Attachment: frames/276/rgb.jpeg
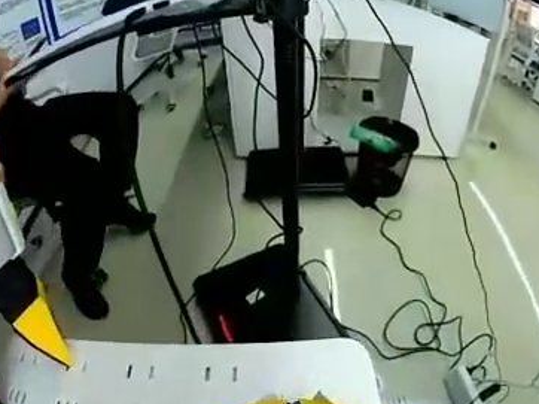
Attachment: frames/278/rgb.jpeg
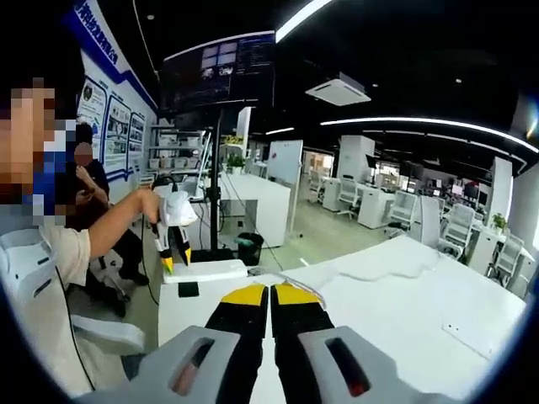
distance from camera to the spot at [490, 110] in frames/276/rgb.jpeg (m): 2.16
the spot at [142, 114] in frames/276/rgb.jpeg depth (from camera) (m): 2.31
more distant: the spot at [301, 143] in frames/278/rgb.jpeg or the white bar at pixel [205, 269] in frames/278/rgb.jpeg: spot at [301, 143] in frames/278/rgb.jpeg
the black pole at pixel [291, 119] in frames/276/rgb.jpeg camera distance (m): 0.52
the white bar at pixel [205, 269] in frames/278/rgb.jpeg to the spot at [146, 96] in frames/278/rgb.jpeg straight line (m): 4.13
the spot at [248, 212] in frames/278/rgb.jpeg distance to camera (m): 2.13
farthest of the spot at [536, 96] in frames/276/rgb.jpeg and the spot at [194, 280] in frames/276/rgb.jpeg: spot at [536, 96] in frames/276/rgb.jpeg
